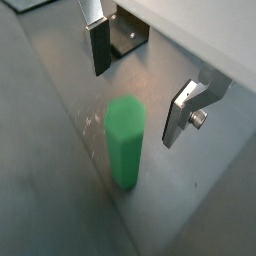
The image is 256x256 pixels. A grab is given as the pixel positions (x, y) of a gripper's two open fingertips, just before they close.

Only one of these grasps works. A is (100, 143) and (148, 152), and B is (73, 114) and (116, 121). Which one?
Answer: A

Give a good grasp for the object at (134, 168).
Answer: [[97, 139], [154, 140]]

